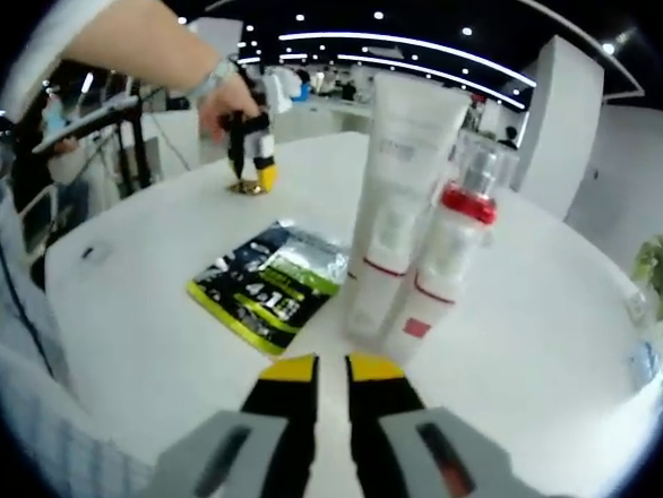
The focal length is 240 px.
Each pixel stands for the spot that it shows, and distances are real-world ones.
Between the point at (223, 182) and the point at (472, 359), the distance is 18.0 inches.
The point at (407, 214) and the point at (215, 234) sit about 9.4 inches from each other.
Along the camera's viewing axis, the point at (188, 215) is 11.7 inches out.
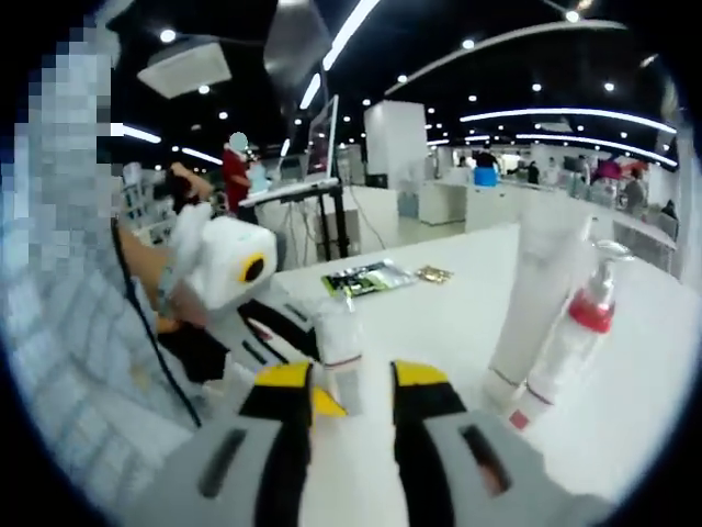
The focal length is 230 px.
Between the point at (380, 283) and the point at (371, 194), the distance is 69.3 inches.
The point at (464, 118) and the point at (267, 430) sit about 240.5 inches from each other.
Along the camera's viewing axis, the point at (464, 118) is 168.3 inches out.
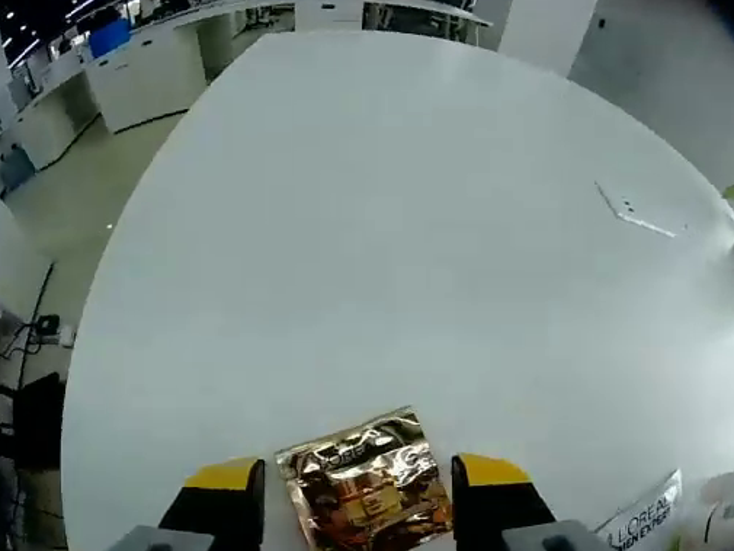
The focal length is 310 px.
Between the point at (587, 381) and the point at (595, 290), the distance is 2.8 inches.
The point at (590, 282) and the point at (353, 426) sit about 7.4 inches from each other.
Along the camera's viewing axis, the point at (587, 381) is 5.4 inches out.
